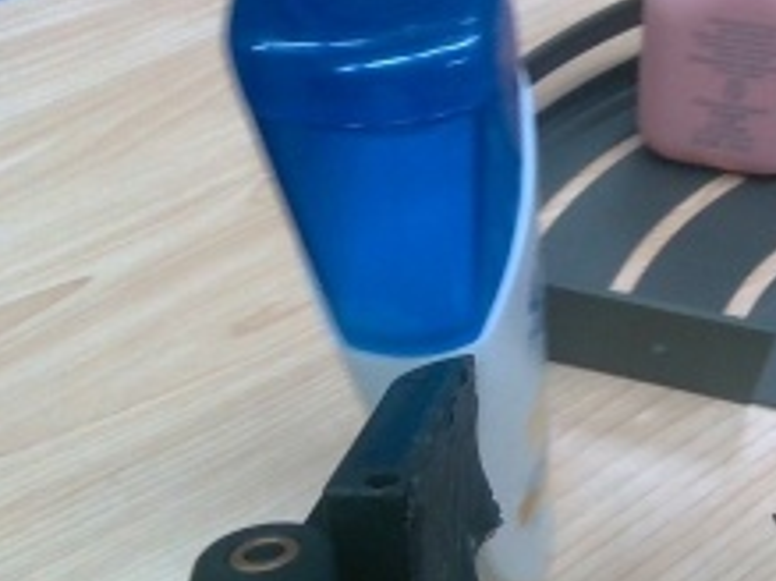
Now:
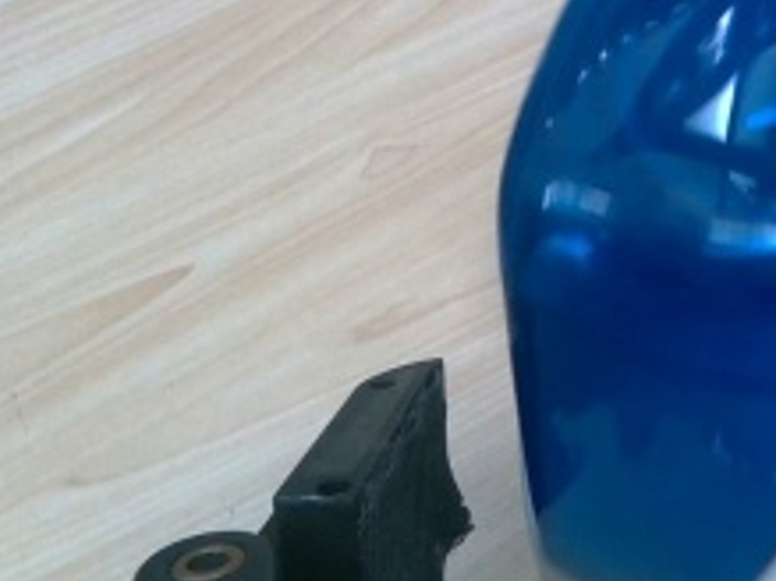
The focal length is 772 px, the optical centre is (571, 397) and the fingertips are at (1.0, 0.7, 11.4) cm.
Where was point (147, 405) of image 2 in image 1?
[40, 392]
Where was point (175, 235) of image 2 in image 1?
[77, 252]
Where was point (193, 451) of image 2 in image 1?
[79, 430]
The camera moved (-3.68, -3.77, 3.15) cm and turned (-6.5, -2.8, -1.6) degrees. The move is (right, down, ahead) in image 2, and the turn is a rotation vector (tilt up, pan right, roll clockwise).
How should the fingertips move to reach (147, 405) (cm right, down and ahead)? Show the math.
In image 1: (40, 392)
Lens distortion: small
Without the rotation = (40, 392) rotated by (6.5, 2.8, 1.6) degrees = (91, 291)
Parallax in y = 291 - 405 = -114 px
Pixels from centre = 291 - 397 = -106 px
Depth = (focal length * move down - pixels from centre * move ahead) / parallax = (772 * (-3.77) - (-106) * 3.15) / (-114) = (-2910.44 - (-333.9)) / (-114) = -2576.54 / (-114) = 22.6 cm
Right of the camera = (x - centre x) * depth / focal length = (147 - 571) * 22.6 / 772 = -12.4 cm
Down from the camera = (y - centre y) * depth / focal length = (405 - 397) * 22.6 / 772 = 0.2 cm
Offset = (right, down, depth) - fingertips = (-12.4, 0.2, 22.6) - (1.0, 0.7, 11.4) = (-13.4, -0.5, 11.2) cm
Between the fingers? no
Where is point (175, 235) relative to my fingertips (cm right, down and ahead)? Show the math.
In image 1: (77, 252)
Lens distortion: small
Without the rotation = (77, 252) rotated by (6.5, 2.8, 1.6) degrees = (121, 151)
Parallax in y = 151 - 235 = -84 px
Pixels from centre = 151 - 397 = -246 px
Depth = (focal length * move down - pixels from centre * move ahead) / parallax = (772 * (-3.77) - (-246) * 3.15) / (-84) = (-2910.44 - (-774.9)) / (-84) = -2135.54 / (-84) = 25.4 cm
Right of the camera = (x - centre x) * depth / focal length = (175 - 571) * 25.4 / 772 = -13.0 cm
Down from the camera = (y - centre y) * depth / focal length = (235 - 397) * 25.4 / 772 = -5.3 cm
Offset = (right, down, depth) - fingertips = (-13.0, -5.3, 25.4) - (1.0, 0.7, 11.4) = (-14.0, -6.0, 14.0) cm
Between the fingers? no
